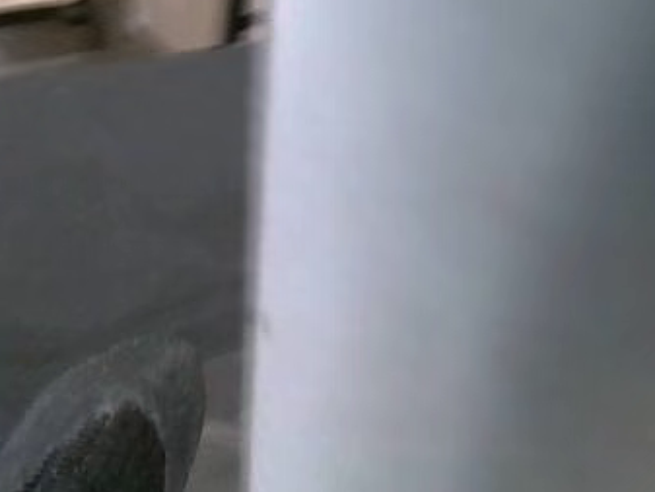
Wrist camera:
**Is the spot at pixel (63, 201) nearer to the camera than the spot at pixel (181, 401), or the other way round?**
the spot at pixel (181, 401)

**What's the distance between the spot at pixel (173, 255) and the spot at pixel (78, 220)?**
3.8 cm

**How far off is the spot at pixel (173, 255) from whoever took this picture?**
28.5 cm

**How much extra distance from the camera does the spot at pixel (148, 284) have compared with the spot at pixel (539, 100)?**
23.5 cm

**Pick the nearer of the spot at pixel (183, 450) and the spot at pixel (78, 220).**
the spot at pixel (183, 450)

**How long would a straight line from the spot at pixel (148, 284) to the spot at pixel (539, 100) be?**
24.6 cm

